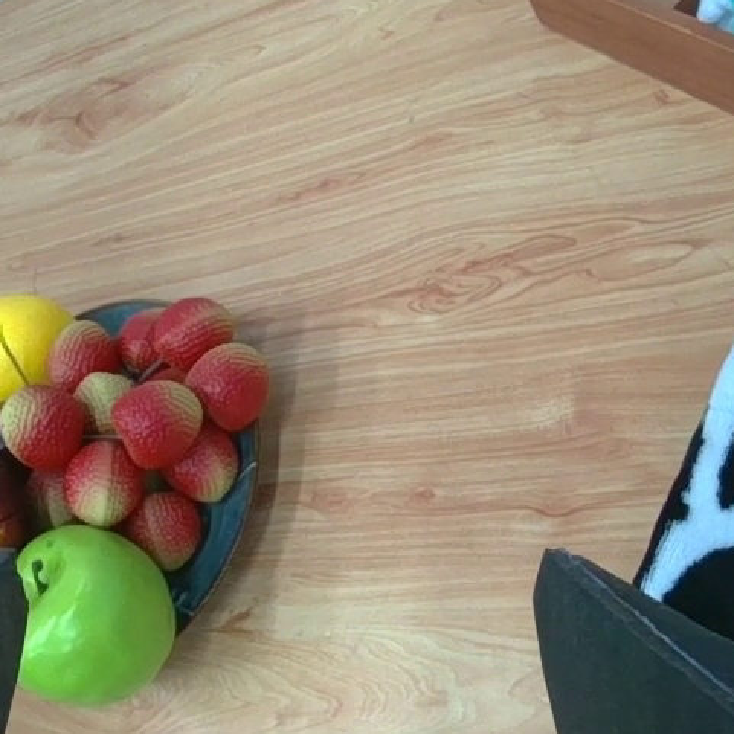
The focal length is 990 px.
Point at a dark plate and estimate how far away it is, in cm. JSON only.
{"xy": [194, 582], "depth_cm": 47.1}
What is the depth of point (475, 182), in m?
0.486
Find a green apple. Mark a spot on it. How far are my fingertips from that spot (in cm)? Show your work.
Where the fingertips would meet: at (276, 568), depth ≈ 14.9 cm
Green apple: at (99, 638), depth ≈ 40.7 cm
Forward = object depth - fingertip depth = 40.7 - 14.9 = 25.8 cm
Right of the fingertips ≈ -7.4 cm
Down from the fingertips ≈ 5.9 cm
Distance = √(forward² + right² + down²) = √(25.8² + (-7.4)² + 5.9²) = 27.5 cm
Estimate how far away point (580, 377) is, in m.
0.424
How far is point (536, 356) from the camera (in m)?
0.439
